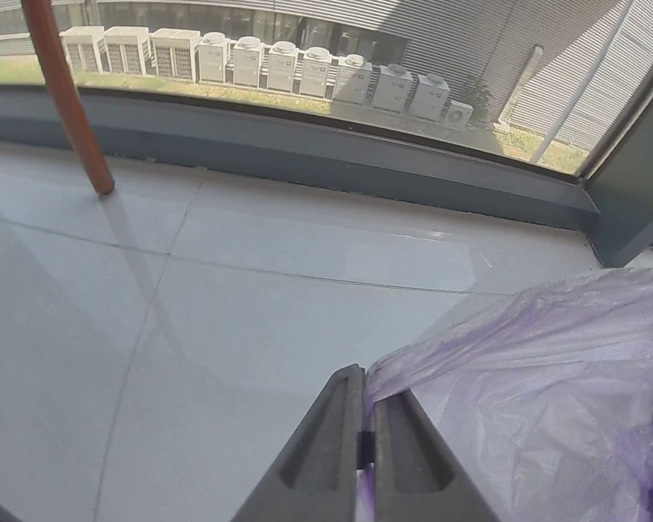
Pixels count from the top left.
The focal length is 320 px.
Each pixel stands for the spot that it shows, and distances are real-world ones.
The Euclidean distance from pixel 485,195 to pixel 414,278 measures 6.9 in.
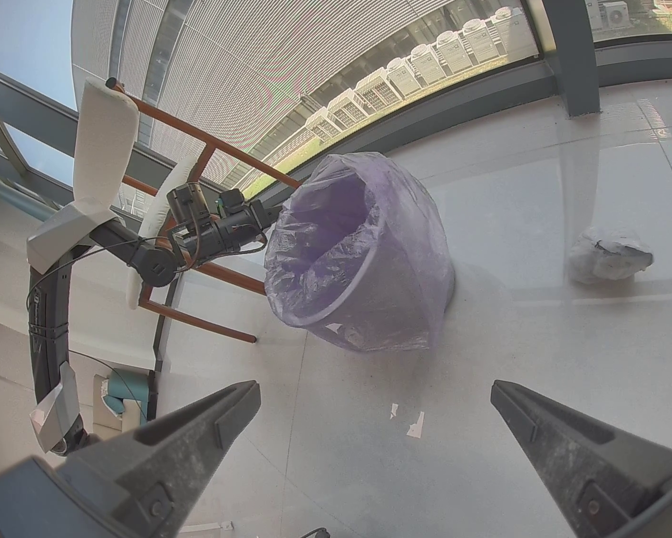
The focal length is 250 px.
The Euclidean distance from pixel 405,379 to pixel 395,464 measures 6.2 in.
